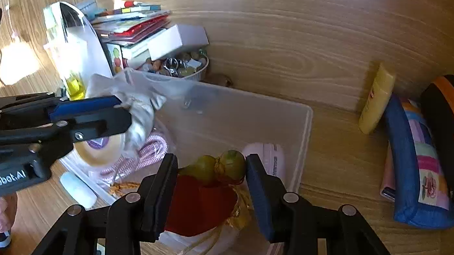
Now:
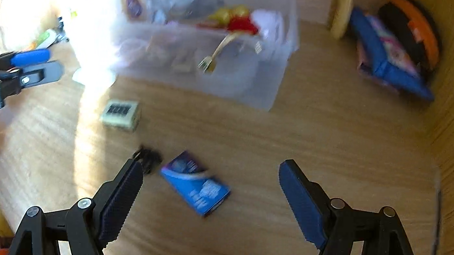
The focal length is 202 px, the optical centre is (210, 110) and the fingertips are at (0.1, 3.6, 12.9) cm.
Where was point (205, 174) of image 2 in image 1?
out of view
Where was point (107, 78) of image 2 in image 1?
[88, 196]
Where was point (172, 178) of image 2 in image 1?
out of view
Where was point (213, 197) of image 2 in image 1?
out of view
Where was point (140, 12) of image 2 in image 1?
[103, 145]
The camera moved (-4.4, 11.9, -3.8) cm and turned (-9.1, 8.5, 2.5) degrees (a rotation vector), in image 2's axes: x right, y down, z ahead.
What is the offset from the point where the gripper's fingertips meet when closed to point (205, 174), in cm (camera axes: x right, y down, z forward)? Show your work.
Same point in image 1: out of view, so can't triangulate
Depth by eye ≈ 14.1 cm
Right of the camera = (x - centre x) * depth / focal length = (205 - 210) * 14.1 / 202 = -0.3 cm
Down from the camera = (y - centre y) * depth / focal length = (174 - 110) * 14.1 / 202 = 4.5 cm
Offset = (right, down, depth) - fingertips = (-0.3, 4.5, 14.1) - (0.1, 3.6, 12.9) = (-0.4, 0.9, 1.2) cm
Between the fingers? maybe
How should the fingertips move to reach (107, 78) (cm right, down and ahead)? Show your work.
Same point in image 1: (88, 196)
Lens distortion: too large to triangulate
Depth by eye ≈ 21.6 cm
Right of the camera ≈ -12.4 cm
Down from the camera ≈ -3.9 cm
Offset = (right, down, depth) - fingertips = (-12.4, -3.9, 21.6) - (0.1, 3.6, 12.9) = (-12.5, -7.5, 8.7) cm
Between the fingers? no
